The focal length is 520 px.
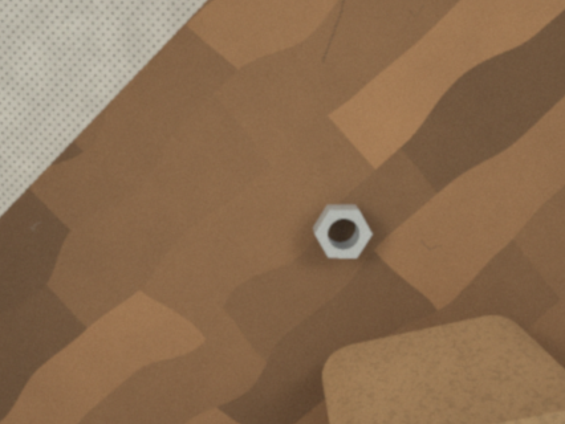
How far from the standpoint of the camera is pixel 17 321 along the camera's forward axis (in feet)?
0.719

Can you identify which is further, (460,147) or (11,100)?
(11,100)

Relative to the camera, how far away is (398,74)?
19.9 cm

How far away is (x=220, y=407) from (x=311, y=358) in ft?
0.151

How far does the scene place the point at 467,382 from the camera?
0.592ft

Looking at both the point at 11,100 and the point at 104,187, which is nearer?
the point at 104,187

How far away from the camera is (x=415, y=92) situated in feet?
0.659

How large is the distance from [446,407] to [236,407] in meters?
0.097

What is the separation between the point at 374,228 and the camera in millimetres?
213

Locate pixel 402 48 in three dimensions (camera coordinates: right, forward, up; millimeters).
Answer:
(45, 197, 61)

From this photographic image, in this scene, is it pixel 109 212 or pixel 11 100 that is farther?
pixel 11 100

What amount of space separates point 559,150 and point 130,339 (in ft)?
0.623

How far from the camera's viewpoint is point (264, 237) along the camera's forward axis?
21.3 cm

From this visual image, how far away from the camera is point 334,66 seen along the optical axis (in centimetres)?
19.8

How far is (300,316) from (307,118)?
8.2 centimetres

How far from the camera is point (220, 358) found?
0.224 m

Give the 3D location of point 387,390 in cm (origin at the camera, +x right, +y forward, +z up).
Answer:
(3.7, 18.6, -6.3)
